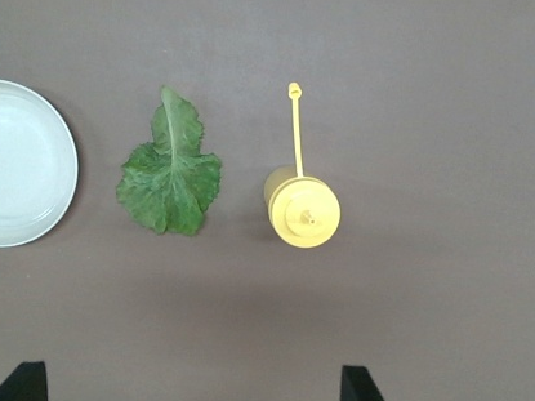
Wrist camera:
Q1. Please give the three-axis offset from the jaws to the leaf.
a) 0.059 metres to the left, 0.023 metres up and 0.441 metres forward
b) 0.059 metres to the right, 0.023 metres down and 0.441 metres forward
c) 0.059 metres to the left, 0.023 metres down and 0.441 metres forward
d) 0.059 metres to the right, 0.023 metres up and 0.441 metres forward
A1. a)

